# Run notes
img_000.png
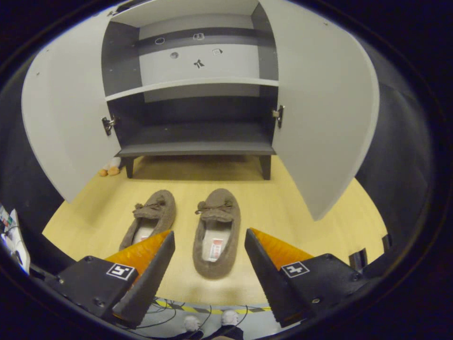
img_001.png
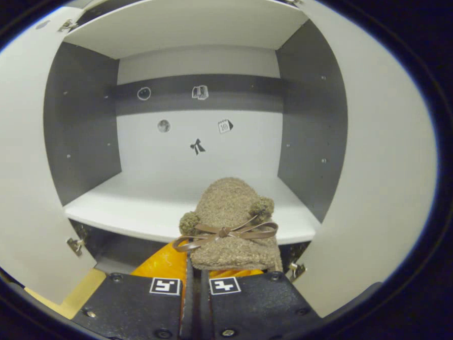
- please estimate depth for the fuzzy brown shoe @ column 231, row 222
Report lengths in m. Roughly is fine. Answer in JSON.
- {"result_m": 0.12}
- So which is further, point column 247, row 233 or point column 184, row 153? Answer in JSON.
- {"result": "point column 184, row 153"}
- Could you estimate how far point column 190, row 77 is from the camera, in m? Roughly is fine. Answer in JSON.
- {"result_m": 0.38}
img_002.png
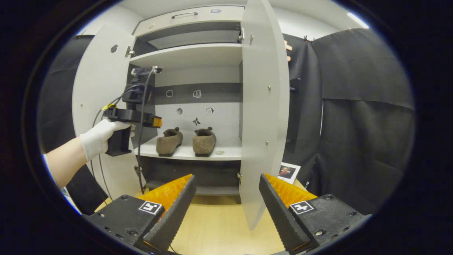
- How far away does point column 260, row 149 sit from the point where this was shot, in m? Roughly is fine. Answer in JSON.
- {"result_m": 0.24}
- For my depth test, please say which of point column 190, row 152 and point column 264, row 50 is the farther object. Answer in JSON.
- {"result": "point column 190, row 152"}
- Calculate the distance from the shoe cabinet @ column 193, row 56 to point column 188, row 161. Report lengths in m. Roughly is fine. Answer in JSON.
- {"result_m": 0.65}
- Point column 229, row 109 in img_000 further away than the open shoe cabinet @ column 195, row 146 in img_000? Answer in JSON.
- {"result": true}
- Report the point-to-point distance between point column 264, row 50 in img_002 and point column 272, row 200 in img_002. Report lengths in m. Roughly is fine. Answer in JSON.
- {"result_m": 0.25}
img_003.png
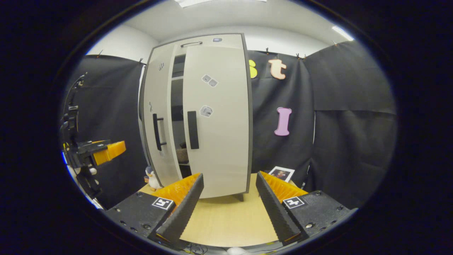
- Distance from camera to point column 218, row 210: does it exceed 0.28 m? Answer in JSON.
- {"result": true}
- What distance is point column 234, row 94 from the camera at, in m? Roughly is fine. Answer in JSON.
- {"result_m": 0.42}
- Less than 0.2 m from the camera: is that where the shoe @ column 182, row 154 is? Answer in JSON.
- {"result": false}
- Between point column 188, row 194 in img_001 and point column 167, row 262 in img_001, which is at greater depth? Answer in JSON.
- {"result": "point column 188, row 194 in img_001"}
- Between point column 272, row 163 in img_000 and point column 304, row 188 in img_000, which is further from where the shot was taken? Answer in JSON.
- {"result": "point column 272, row 163 in img_000"}
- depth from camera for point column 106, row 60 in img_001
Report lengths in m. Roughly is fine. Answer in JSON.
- {"result_m": 0.26}
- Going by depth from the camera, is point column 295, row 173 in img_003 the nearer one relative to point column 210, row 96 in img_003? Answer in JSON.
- {"result": false}
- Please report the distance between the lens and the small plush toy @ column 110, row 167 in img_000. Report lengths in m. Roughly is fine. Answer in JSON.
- {"result_m": 0.46}
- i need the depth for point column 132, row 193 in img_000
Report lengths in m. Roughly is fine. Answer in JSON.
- {"result_m": 0.40}
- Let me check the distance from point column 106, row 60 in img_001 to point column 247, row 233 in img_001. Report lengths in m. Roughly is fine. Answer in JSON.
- {"result_m": 0.56}
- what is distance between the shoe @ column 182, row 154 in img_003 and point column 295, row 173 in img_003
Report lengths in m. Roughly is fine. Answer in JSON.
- {"result_m": 1.22}
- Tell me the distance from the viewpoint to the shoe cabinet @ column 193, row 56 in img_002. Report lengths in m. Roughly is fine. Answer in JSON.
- {"result_m": 0.45}
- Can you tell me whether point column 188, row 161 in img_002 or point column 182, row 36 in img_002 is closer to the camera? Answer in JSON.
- {"result": "point column 182, row 36 in img_002"}
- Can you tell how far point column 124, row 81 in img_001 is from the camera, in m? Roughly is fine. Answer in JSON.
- {"result_m": 0.35}
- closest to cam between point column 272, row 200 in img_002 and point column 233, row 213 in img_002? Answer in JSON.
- {"result": "point column 272, row 200 in img_002"}
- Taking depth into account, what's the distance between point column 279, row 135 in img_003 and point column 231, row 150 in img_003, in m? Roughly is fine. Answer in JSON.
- {"result_m": 0.74}
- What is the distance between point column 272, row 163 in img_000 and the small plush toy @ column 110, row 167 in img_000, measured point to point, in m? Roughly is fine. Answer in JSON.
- {"result_m": 0.63}
